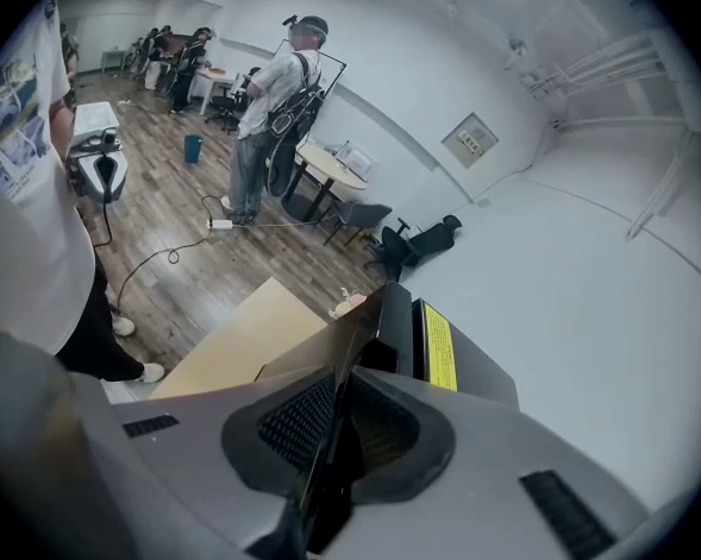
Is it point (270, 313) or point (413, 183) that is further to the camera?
point (413, 183)

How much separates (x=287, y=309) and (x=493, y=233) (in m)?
1.870

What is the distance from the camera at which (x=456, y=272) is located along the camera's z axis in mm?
1581

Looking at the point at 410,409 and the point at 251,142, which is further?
the point at 251,142

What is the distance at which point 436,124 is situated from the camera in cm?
170.1

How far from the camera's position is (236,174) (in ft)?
3.995

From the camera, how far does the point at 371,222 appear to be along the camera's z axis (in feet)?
6.351

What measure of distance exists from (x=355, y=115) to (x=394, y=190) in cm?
121.5

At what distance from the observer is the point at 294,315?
2.013ft

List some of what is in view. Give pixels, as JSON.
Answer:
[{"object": "person", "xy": [265, 106]}]

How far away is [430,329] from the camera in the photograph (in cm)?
14.9

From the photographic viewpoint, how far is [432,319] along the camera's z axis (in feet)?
0.532

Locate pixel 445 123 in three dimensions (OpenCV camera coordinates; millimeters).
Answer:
(1182, -1916, 1648)

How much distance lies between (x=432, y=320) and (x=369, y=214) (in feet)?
5.843

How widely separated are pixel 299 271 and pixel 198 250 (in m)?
0.904

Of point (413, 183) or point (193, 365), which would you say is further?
point (413, 183)

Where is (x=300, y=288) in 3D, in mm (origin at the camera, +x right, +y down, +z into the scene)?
(-455, 77, 1604)

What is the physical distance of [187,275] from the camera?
1.032 metres
